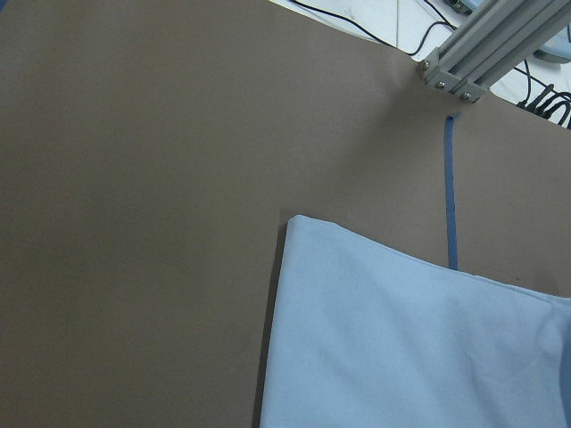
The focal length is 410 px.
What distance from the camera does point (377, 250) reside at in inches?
13.38

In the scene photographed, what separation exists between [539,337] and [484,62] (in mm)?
261

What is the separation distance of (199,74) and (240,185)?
0.10m

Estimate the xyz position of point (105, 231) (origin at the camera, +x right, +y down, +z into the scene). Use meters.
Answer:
(-0.117, 0.010, 0.269)

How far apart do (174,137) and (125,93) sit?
0.161 ft

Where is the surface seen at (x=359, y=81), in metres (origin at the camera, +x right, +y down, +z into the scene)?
(0.072, -0.131, 0.403)

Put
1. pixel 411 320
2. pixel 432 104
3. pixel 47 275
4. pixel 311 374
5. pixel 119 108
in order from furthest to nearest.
1. pixel 432 104
2. pixel 411 320
3. pixel 119 108
4. pixel 311 374
5. pixel 47 275

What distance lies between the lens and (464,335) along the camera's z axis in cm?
33.9

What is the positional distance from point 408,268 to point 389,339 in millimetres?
62

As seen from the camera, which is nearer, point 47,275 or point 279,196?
point 47,275

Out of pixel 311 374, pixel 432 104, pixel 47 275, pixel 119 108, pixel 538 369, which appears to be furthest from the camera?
pixel 432 104

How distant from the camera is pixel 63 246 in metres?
0.26

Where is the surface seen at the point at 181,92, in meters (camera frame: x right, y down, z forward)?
(-0.082, -0.098, 0.327)

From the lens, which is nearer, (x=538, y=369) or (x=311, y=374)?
(x=311, y=374)

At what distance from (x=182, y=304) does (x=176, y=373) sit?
0.137 ft

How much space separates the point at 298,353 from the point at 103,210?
0.16 metres

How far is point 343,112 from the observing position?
382mm

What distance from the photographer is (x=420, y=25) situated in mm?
636

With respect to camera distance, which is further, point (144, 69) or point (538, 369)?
point (538, 369)

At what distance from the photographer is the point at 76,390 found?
233mm

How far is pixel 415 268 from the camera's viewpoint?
0.35m

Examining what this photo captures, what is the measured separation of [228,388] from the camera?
26.2cm

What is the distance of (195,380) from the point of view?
0.26 meters
